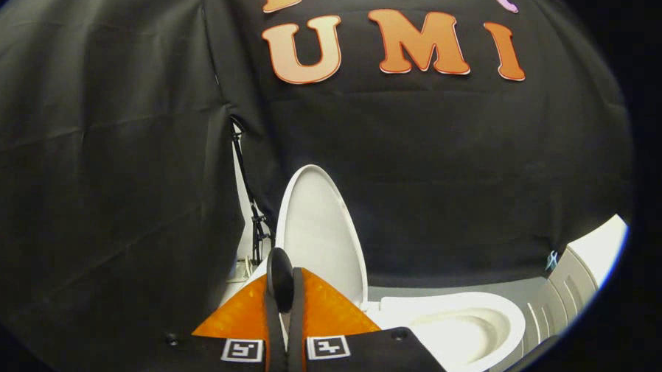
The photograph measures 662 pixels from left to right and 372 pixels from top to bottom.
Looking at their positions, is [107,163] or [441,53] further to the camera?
[441,53]

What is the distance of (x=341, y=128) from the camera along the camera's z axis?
0.950 metres

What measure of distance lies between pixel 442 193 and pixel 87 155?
1.269 metres

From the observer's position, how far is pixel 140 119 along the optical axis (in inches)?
21.63

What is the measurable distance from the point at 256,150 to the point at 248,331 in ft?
3.712

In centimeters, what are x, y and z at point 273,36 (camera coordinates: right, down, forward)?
(-21.1, -72.5, 81.3)

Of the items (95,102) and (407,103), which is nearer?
(95,102)

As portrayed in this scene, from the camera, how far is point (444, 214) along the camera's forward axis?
102.2 centimetres

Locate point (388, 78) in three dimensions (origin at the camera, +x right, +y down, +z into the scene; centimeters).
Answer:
(23.8, -46.0, 82.1)

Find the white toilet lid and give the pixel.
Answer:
[319,233]

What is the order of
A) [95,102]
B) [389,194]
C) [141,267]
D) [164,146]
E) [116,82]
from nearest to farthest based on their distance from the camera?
1. [95,102]
2. [116,82]
3. [141,267]
4. [164,146]
5. [389,194]

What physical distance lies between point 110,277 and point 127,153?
442 mm

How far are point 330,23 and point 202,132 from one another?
74.0 centimetres

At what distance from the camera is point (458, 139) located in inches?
34.15

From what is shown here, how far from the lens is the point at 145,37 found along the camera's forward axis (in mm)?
476

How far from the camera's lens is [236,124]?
1.046 meters

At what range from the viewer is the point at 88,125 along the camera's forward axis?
1.212ft

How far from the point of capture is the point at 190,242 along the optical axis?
31.55 inches
